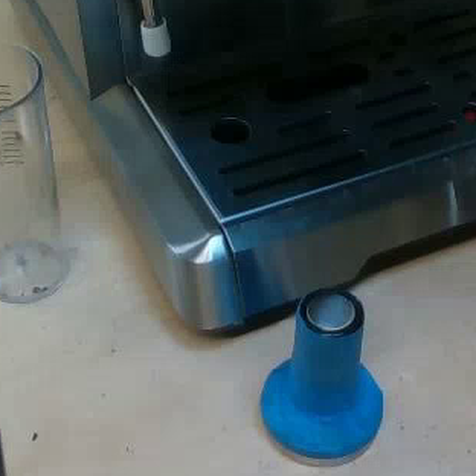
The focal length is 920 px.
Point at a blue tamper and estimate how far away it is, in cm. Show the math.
Location: (324, 385)
Opposite edges: (267, 376), (373, 376)
Size in pixels = 373 - 267 = 106 px
Real size ≈ 4.4 cm
Distance from the camera = focal length · real size / size in pixels = 920 · 4.4 / 106 = 38.2 cm
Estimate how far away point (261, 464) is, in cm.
37.8
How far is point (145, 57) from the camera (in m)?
0.452
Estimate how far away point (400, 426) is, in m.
0.389
